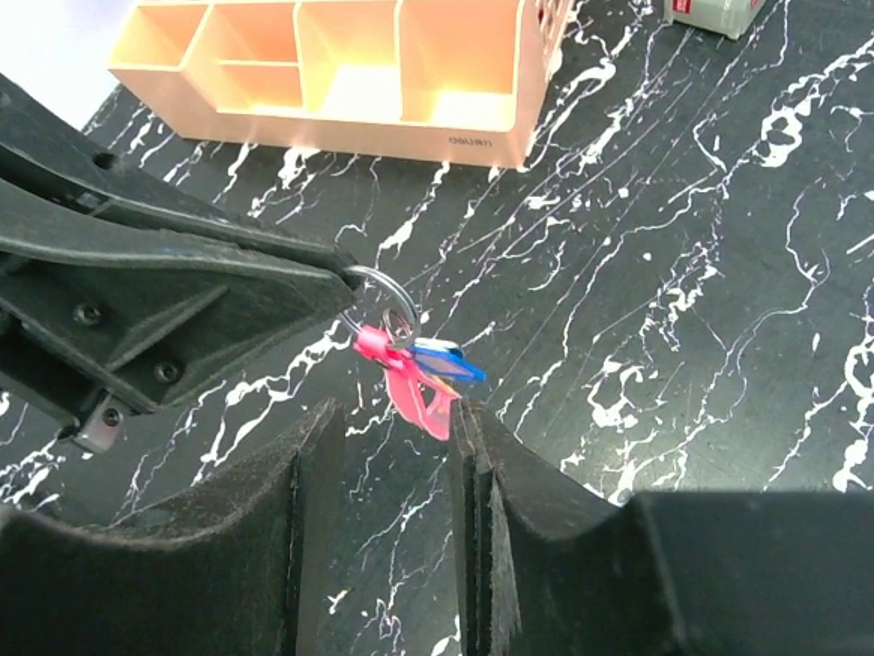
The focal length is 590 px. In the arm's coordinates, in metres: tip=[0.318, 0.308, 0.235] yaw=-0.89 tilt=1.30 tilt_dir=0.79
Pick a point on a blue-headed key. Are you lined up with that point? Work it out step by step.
Blue-headed key: at (449, 367)
Where the gripper would land if lowered straight down: (533, 508)
Error right in the picture ≈ 0.005 m (measured in the arm's xy plane; from this camera angle, the point appears left of the landing spot)
Error up in the picture ≈ 0.023 m
Picture right, in the arm's axes = (cos(yaw), sin(yaw)) = (cos(-0.89), sin(-0.89)) = (0.629, -0.777)
Picture up, in the arm's axes = (-sin(yaw), cos(yaw)) = (0.777, 0.629)
Move = error right × picture right + error up × picture up = 0.005 × (0.629, -0.777) + 0.023 × (0.777, 0.629) = (0.021, 0.011) m
New position = tip + move = (0.318, 0.308) + (0.021, 0.011) = (0.339, 0.319) m
Distance to move = √(0.021² + 0.011²) = 0.024 m
Lined up (within 0.02 m)? 0.024 ≥ 0.02, so no
